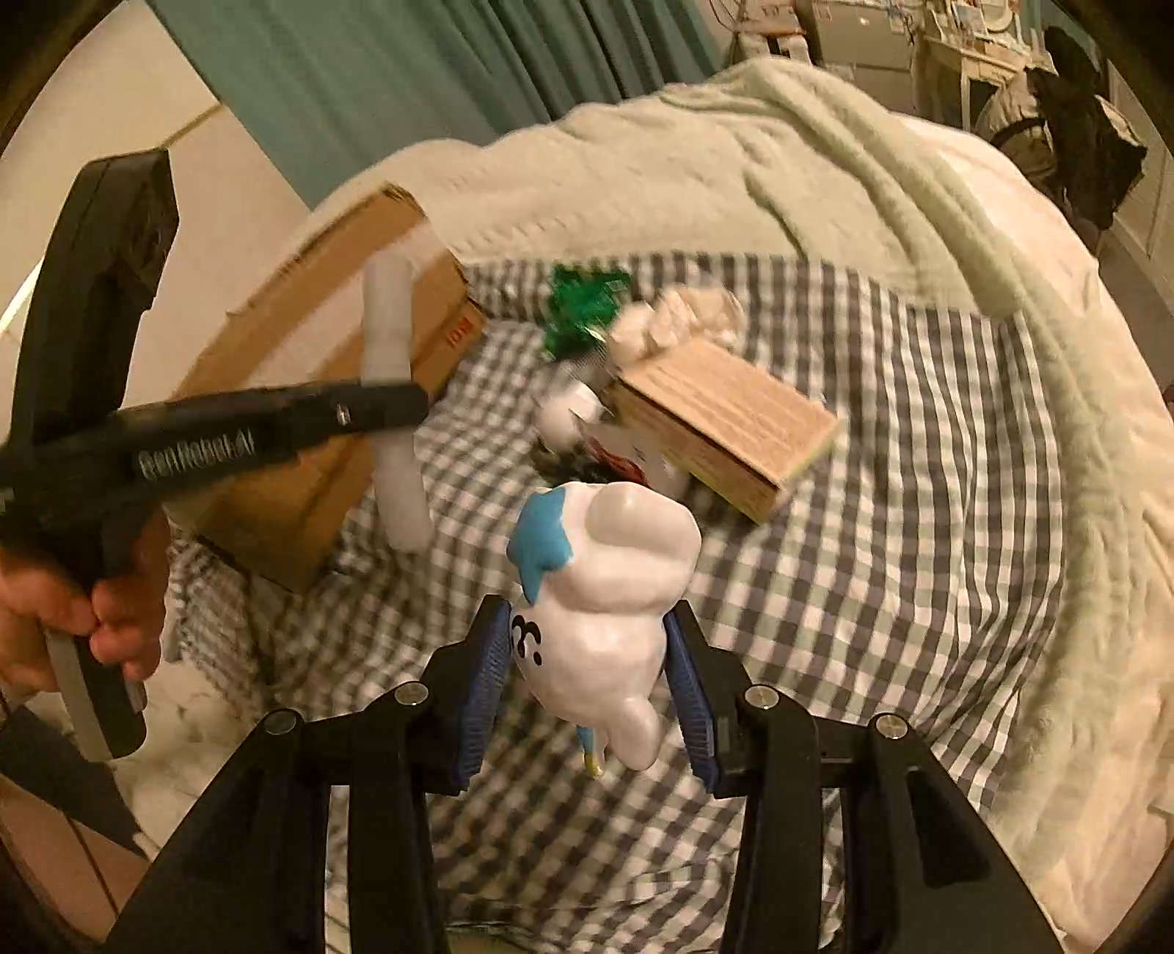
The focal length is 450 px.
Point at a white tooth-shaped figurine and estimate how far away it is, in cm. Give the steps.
Location: (605, 558)
Edges: (514, 609), (665, 638)
Size in the image = √((665 − 514)² + (638 − 609)²) = 154 px
Actual size ≈ 3.7 cm
Depth = focal length × actual size ÷ size in the image = 450 × 3.7 ÷ 154 = 10.8 cm
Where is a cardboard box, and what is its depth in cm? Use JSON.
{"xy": [727, 422], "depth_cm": 20.6}
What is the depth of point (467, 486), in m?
0.268
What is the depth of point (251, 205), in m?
0.659
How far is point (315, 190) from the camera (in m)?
0.859
